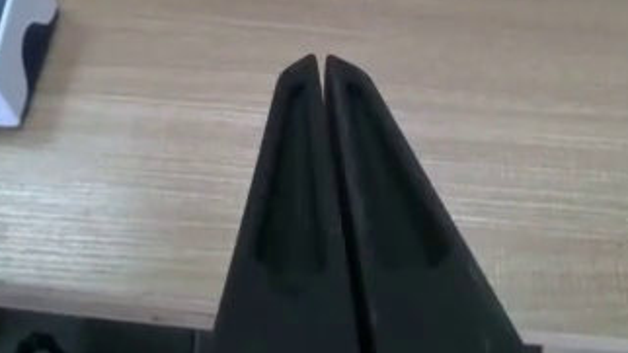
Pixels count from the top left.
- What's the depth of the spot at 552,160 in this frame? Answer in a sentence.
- The spot at 552,160 is at a depth of 0.43 m.
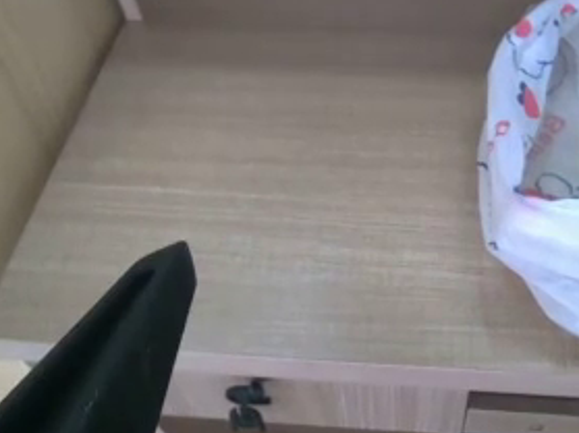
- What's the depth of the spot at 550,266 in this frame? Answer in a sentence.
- The spot at 550,266 is at a depth of 0.38 m.
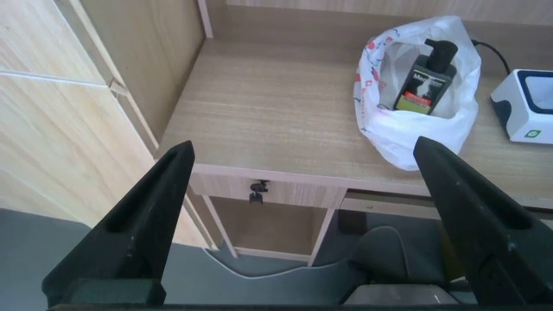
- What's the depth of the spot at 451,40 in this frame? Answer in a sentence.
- The spot at 451,40 is at a depth of 0.55 m.
